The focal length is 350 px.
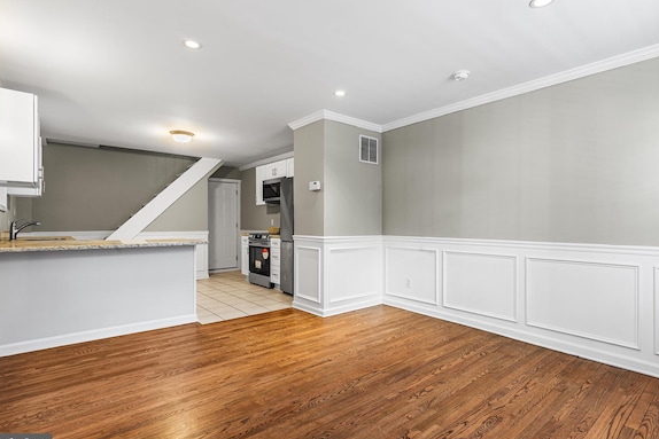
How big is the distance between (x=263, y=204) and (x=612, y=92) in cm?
607

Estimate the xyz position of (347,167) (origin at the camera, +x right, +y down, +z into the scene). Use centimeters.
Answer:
(24, -69, 464)

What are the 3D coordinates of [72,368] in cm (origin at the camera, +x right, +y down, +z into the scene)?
(-205, 120, 289)

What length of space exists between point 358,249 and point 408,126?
1.79 m

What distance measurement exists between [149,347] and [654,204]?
14.8 feet

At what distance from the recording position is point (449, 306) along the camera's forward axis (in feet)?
13.5

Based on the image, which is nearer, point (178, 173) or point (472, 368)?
point (472, 368)

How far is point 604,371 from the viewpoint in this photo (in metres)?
2.76

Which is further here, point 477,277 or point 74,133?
point 74,133

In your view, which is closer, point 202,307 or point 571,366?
point 571,366

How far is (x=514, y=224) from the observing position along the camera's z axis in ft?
11.7

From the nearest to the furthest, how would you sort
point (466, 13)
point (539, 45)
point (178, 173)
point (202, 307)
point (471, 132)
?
point (466, 13)
point (539, 45)
point (471, 132)
point (202, 307)
point (178, 173)

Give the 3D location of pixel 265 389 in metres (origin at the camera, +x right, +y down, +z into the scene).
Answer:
(-0.45, 1.20, 2.51)

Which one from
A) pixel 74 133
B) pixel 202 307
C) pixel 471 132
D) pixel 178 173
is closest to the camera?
pixel 471 132

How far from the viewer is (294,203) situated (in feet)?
16.3

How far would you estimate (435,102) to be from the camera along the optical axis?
4.03 metres

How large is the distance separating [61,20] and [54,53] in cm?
66

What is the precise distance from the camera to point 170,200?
6.98m

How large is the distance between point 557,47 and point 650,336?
2.43 meters

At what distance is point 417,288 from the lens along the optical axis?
4.52 meters

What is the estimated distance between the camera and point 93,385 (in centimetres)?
259

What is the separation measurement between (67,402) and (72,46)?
265cm

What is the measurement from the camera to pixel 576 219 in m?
3.12
